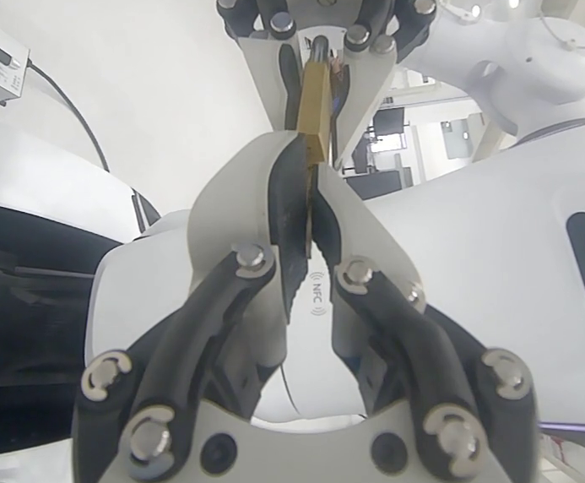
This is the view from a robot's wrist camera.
the key at (310, 211) ↔ the padlock at (314, 100) distance - 3.9 centimeters
farther item, the spot at (115, 35) vs the key at (310, 211) - The spot at (115, 35)
camera depth of the padlock at (314, 100) - 12.9 centimeters
real distance the spot at (40, 390) to the spot at (473, 168) - 71.6 centimeters
the spot at (115, 35) to the spot at (180, 98) dist - 48.8 centimeters
the spot at (180, 98) camera range - 183.6 centimeters
the spot at (185, 11) / the spot at (74, 31) distance - 88.6 centimeters
sensor-to-spot at (185, 11) distance - 188.6 centimeters
